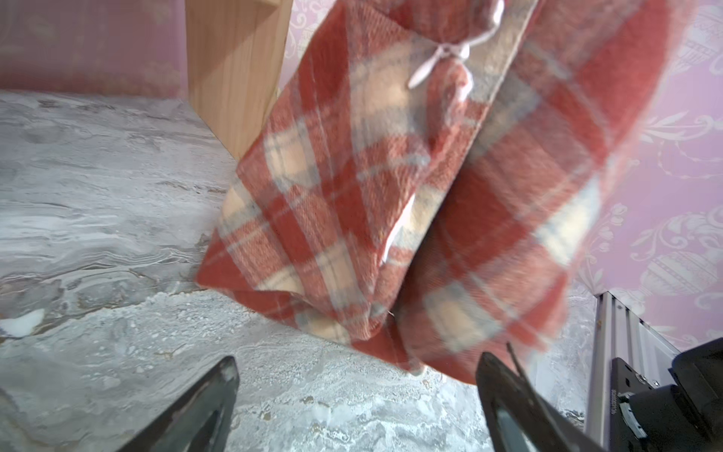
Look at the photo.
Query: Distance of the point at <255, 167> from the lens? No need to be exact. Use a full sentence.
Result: In this image, the depth of the point at <255, 167> is roughly 19 centimetres.
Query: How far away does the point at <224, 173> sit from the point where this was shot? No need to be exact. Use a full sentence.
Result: The distance between the camera and the point at <224, 173> comes out to 36 centimetres.
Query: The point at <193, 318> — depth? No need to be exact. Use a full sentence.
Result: From where the picture was taken, the point at <193, 318> is about 23 centimetres away.
